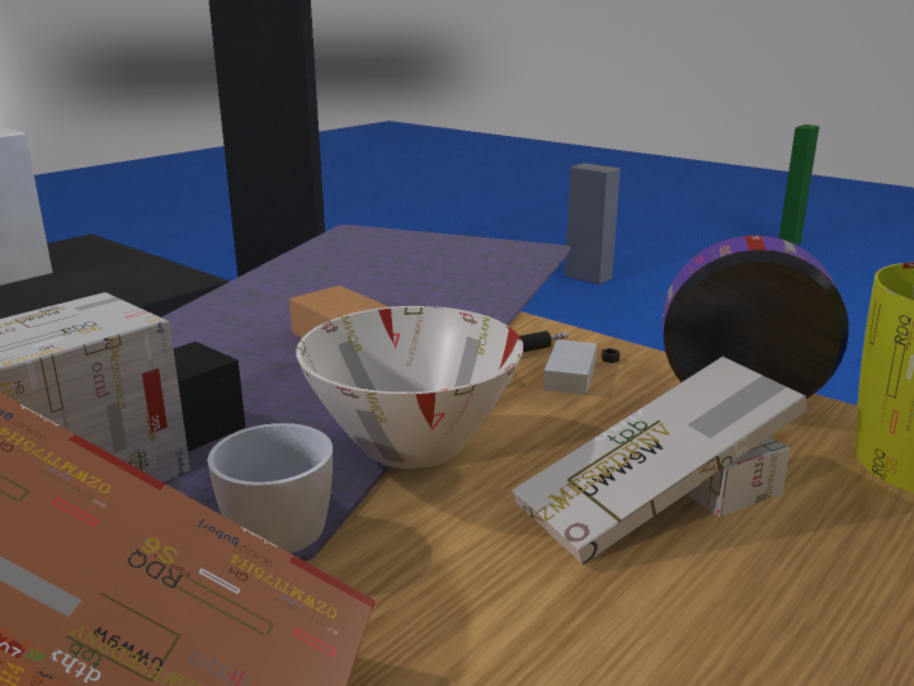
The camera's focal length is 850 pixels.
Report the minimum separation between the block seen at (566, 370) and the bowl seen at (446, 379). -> approximately 0.054 m
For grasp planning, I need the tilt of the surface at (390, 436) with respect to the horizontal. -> approximately 60 degrees
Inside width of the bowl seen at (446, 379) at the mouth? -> approximately 0.096 m
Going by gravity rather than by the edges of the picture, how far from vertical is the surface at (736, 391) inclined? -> approximately 72 degrees
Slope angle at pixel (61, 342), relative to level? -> approximately 0 degrees
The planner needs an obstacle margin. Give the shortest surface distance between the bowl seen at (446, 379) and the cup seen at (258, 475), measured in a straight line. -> approximately 0.015 m
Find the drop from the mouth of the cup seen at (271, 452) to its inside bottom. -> approximately 0.028 m
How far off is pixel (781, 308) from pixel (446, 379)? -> approximately 0.162 m
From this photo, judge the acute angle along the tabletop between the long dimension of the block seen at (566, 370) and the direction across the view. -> approximately 75 degrees
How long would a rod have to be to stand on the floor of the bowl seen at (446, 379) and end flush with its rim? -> approximately 0.046 m
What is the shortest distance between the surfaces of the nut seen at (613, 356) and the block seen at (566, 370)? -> approximately 0.004 m
